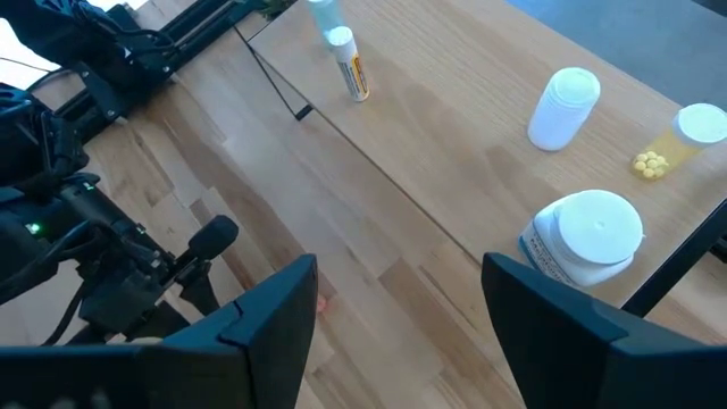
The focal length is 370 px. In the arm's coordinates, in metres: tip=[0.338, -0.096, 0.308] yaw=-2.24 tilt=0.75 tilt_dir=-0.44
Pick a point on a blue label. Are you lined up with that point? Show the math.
Blue label: at (546, 260)
Going straight down, the gripper lands at: (443, 327)
Gap right in the picture: about 0.069 m
Gap up in the picture: about 0.028 m
Picture right, in the arm's axes = (cos(yaw), sin(yaw)) = (cos(-2.24), sin(-2.24)) = (-0.620, -0.784)
Picture up, in the arm's axes = (-sin(yaw), cos(yaw)) = (0.784, -0.620)
Move = gap right * picture right + gap up * picture up = 0.069 * (-0.620, -0.784) + 0.028 * (0.784, -0.620) = (-0.021, -0.071) m
Goal = tip + move = (0.338, -0.096) + (-0.021, -0.071) = (0.317, -0.167) m
Distance to move = sqrt((-0.021)^2 + (-0.071)^2) = 0.074 m
Lined up (within 0.02 m)? 0.074 >= 0.02, so no
